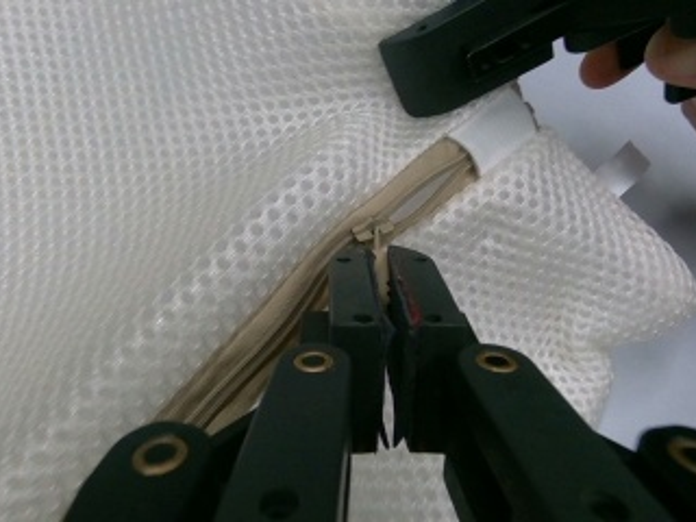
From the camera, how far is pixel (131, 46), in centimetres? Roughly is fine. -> 13 centimetres
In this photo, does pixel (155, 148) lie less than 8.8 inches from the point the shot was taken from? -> yes
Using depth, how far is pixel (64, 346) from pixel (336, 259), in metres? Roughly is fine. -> 0.06 metres
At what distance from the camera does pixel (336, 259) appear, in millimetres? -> 96 millimetres
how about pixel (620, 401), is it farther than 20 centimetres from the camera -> no
